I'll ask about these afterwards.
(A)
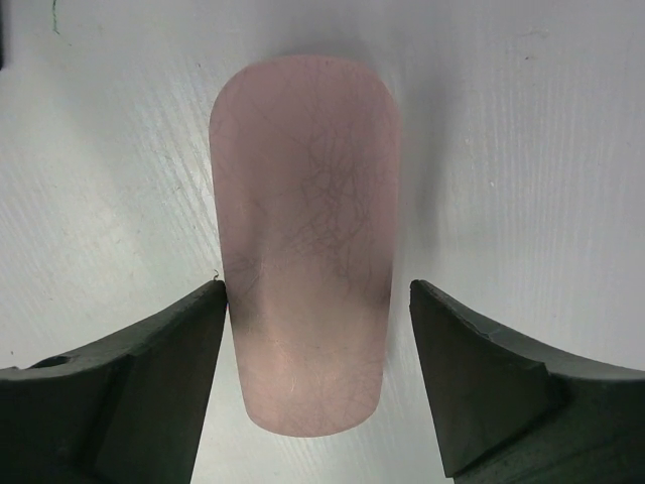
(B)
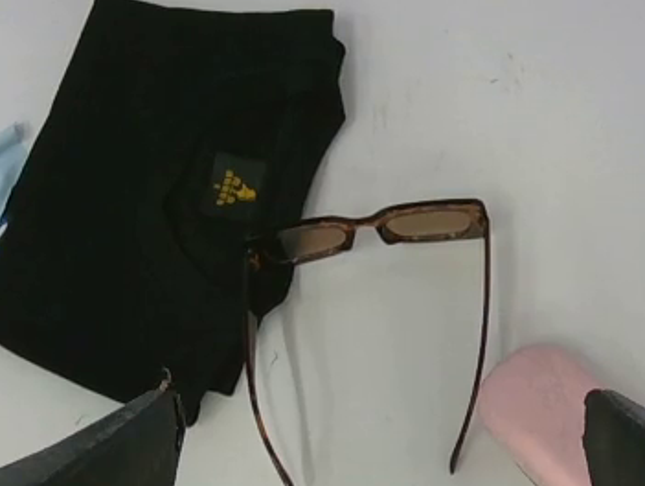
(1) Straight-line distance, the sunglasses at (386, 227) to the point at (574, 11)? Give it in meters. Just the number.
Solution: 0.197
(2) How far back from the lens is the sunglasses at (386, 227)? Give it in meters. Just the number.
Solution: 0.428
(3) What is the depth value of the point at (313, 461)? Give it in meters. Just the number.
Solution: 0.412
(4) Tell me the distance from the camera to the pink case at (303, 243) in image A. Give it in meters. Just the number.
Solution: 0.127
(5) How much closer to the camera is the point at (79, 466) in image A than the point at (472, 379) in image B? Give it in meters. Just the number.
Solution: 0.338
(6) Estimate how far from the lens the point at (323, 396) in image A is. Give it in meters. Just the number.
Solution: 0.154
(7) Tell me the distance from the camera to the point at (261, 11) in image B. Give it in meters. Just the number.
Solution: 0.558
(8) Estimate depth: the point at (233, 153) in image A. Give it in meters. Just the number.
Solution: 0.118
